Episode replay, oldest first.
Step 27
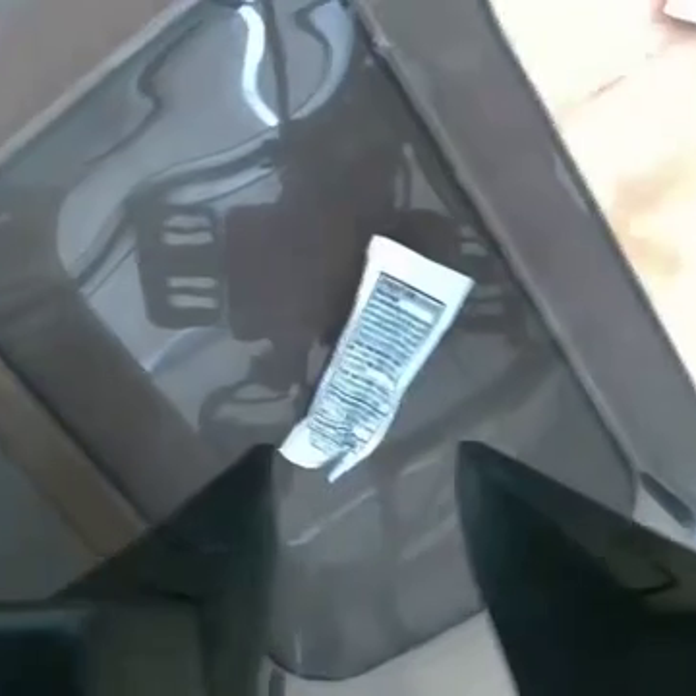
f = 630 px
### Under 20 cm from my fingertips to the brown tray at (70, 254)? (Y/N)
Y

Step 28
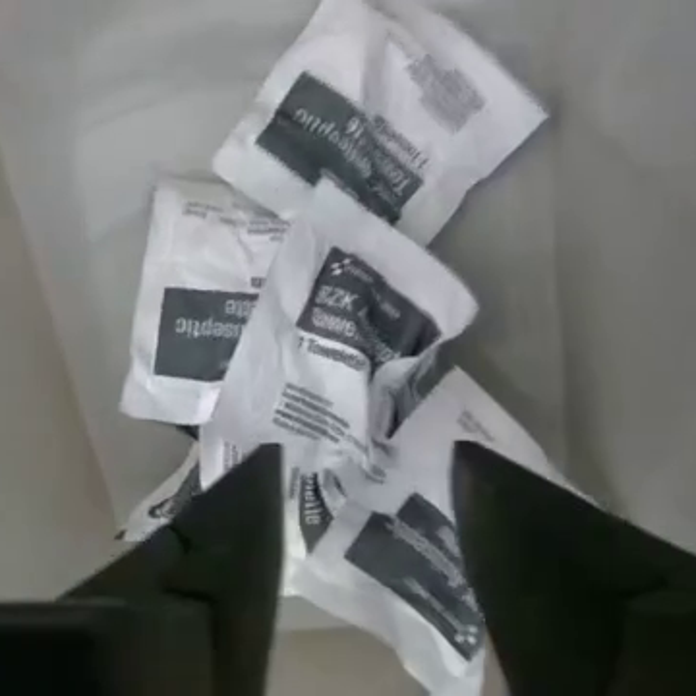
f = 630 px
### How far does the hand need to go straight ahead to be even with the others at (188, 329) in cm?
The fingertips would draw even with the others at (188, 329) after a forward move of 3.1 cm.

